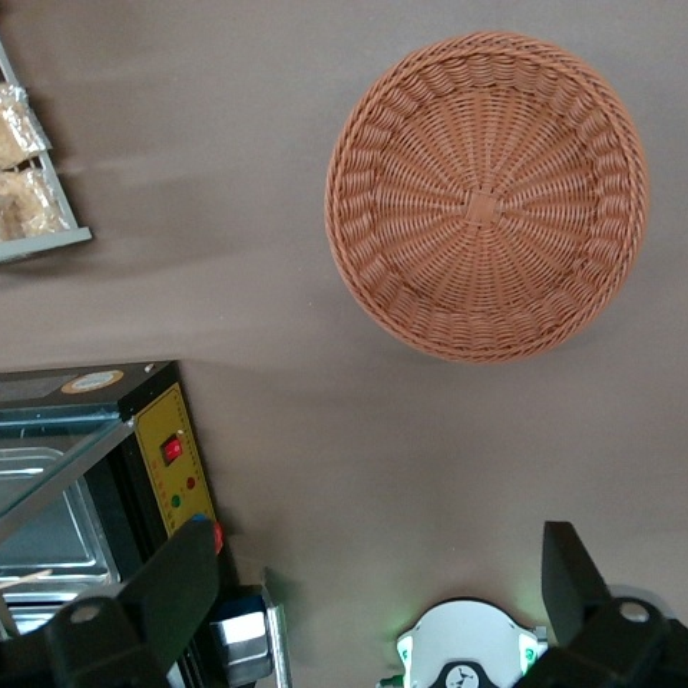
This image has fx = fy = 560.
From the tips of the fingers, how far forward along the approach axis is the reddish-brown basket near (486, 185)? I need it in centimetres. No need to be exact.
41 cm.

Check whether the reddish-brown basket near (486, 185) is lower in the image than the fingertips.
No.

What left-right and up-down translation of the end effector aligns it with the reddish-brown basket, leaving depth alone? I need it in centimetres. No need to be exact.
7 cm to the right, then 15 cm up.

